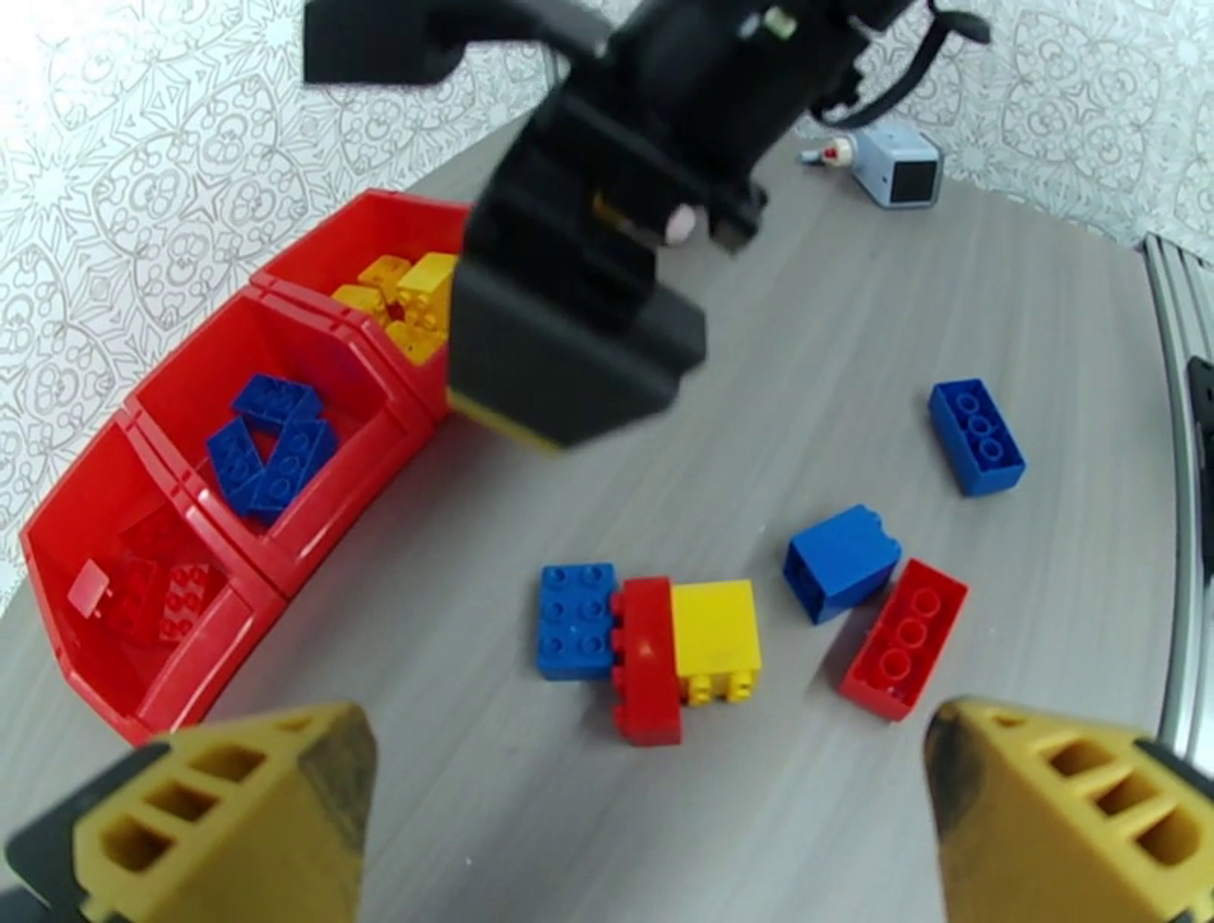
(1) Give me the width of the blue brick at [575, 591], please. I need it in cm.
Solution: The blue brick at [575, 591]: about 3.1cm.
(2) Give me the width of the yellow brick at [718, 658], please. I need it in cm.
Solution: The yellow brick at [718, 658]: about 3.1cm.
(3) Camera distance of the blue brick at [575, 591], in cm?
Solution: That's 26.4cm.
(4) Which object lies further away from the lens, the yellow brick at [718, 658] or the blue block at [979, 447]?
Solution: Farther: the blue block
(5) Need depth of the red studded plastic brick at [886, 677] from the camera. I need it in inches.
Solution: Maybe 8.8in.
